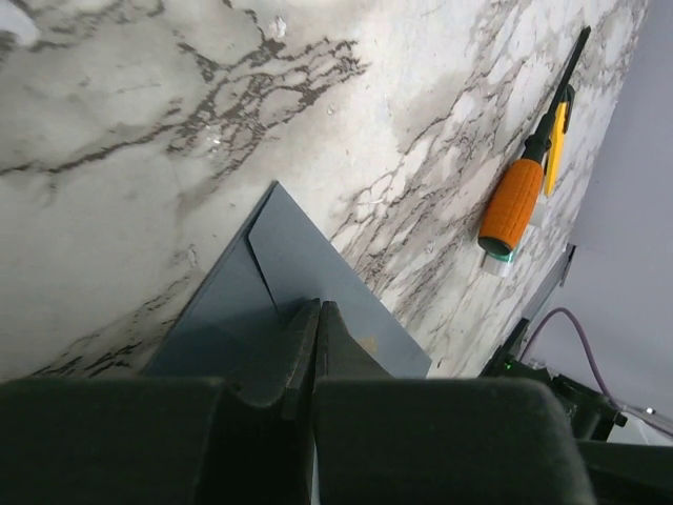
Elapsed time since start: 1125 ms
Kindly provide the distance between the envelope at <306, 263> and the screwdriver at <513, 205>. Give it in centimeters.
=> Somewhere around 17.3cm.
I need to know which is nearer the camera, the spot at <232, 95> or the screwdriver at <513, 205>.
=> The spot at <232, 95> is nearer the lens.
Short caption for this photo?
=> Gripper over a marbled tabletop
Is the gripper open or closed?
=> Closed
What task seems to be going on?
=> Handling a grey folded sheet
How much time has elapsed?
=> 1125 ms
